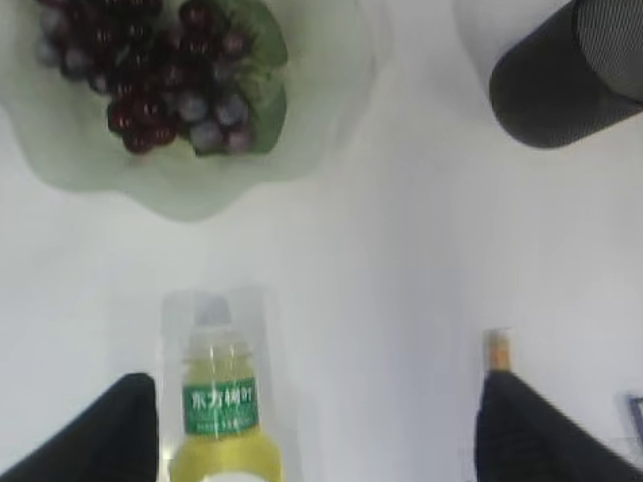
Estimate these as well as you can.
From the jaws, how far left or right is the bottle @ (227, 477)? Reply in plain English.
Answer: Relative to the jaws, the side-to-side position of the bottle @ (227, 477) is 0.044 m to the left.
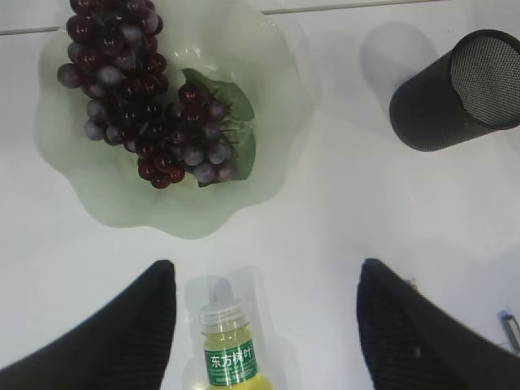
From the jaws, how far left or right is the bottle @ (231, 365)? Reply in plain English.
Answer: Relative to the jaws, the side-to-side position of the bottle @ (231, 365) is 0.025 m to the left.
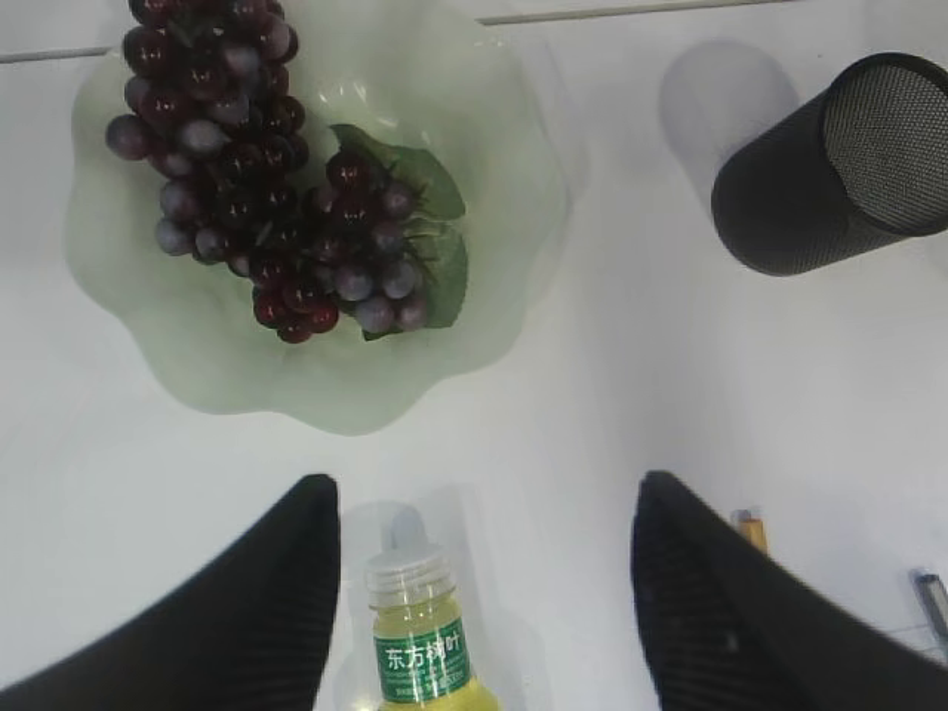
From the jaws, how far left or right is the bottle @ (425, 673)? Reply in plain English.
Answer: Relative to the jaws, the side-to-side position of the bottle @ (425, 673) is 0.024 m to the left.
